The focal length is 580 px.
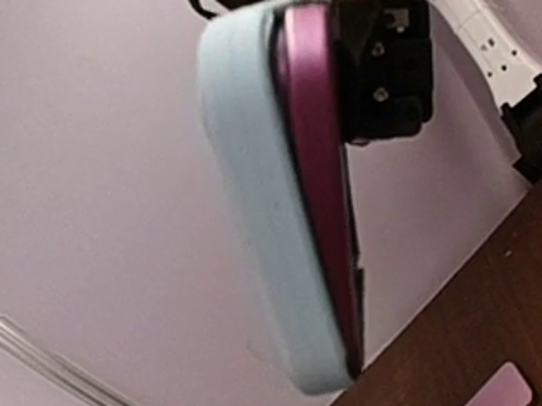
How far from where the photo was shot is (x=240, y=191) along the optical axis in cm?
9.1

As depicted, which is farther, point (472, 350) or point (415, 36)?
point (472, 350)

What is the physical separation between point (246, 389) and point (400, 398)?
0.320 m

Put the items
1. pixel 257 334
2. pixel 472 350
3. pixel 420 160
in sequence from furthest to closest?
pixel 257 334 → pixel 420 160 → pixel 472 350

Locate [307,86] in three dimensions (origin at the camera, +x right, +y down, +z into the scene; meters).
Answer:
(0.005, -0.018, 0.088)

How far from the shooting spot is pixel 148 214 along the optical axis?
0.827 meters

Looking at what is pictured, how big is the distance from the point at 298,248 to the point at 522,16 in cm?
72.1

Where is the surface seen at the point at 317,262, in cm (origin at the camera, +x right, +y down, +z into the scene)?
(0.7, 1.0, 9.3)

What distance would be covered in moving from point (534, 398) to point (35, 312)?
0.769 meters

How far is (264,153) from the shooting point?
89mm

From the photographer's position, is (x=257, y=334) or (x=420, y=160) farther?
(x=257, y=334)

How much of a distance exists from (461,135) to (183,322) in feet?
1.646

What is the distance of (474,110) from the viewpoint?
2.380 feet

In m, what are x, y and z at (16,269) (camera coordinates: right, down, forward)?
(-0.416, 0.104, 0.881)

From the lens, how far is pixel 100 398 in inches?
36.67

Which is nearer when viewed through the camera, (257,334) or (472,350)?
(472,350)

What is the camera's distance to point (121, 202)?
2.705 ft

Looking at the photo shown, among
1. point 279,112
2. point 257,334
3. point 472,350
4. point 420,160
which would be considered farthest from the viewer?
point 257,334

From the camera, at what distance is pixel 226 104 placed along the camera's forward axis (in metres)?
0.088

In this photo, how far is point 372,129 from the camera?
25.8 centimetres

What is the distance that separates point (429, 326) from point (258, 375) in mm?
318

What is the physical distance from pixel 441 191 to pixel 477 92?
0.479 ft

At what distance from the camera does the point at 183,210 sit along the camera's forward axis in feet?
2.690
